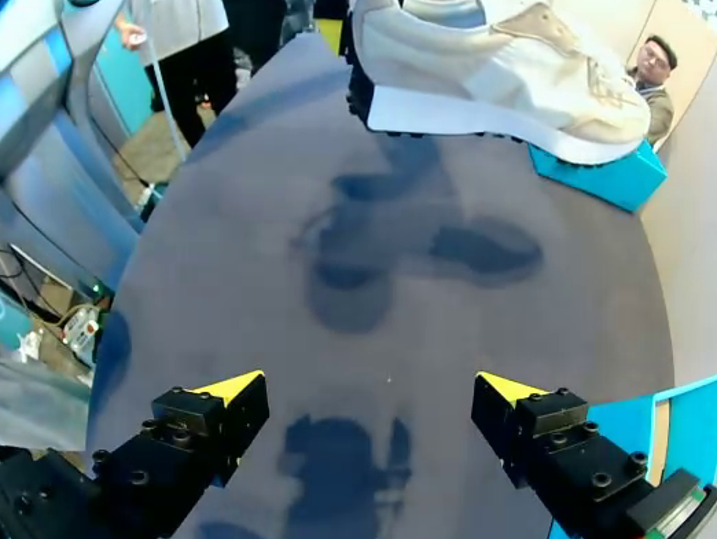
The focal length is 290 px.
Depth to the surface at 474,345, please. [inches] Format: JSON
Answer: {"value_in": 12.1}
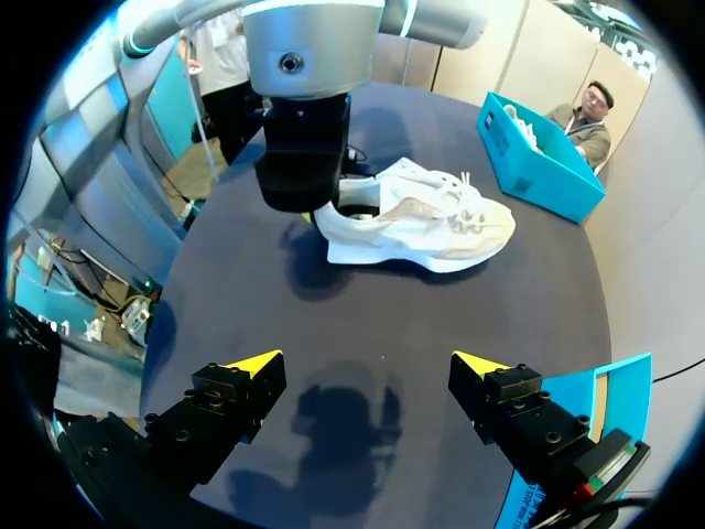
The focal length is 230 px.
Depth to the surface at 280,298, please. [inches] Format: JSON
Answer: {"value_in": 12.5}
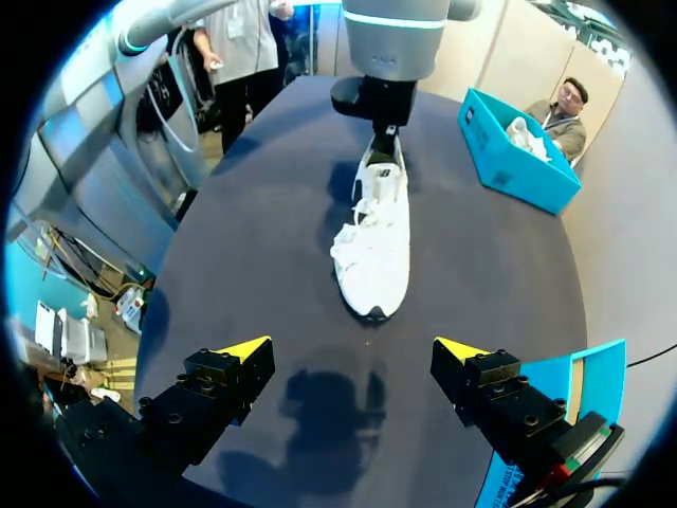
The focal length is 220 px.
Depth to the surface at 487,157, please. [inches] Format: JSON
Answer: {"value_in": 16.8}
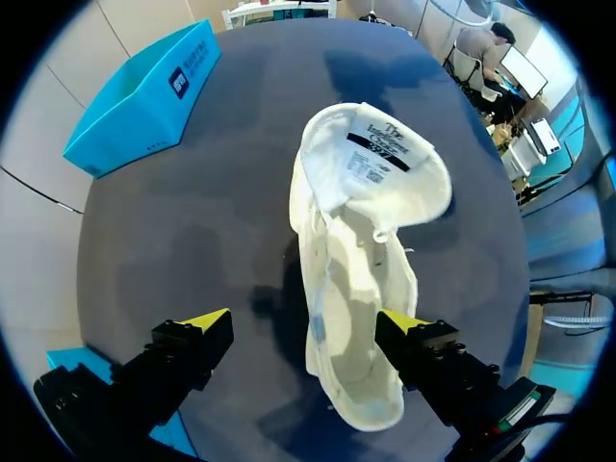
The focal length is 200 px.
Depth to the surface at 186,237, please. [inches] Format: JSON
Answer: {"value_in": 9.5}
